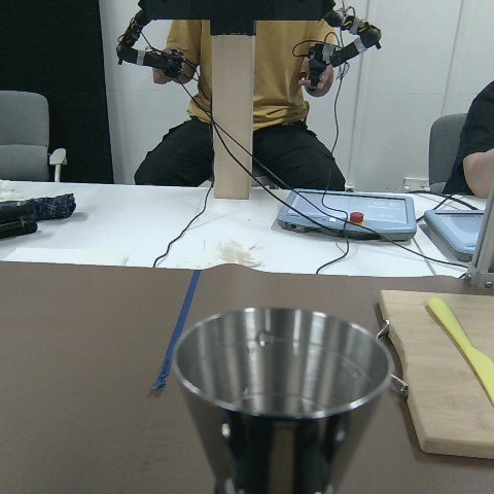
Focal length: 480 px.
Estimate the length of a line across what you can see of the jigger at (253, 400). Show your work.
True size: about 7.9 cm
Endpoints: (185, 400), (376, 400)
Size in the image = 376 - 185 = 191 px
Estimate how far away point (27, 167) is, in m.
2.23
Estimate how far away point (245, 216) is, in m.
1.14
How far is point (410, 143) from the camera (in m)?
2.39
